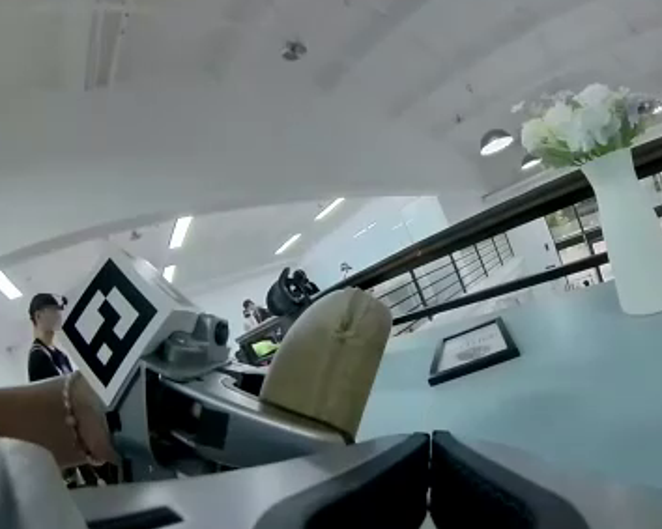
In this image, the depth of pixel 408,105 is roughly thirteen feet.
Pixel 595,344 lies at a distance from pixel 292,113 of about twelve feet.
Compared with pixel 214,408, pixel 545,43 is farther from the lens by eight feet.
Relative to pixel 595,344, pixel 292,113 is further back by ten feet.
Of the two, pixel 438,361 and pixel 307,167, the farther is pixel 307,167.
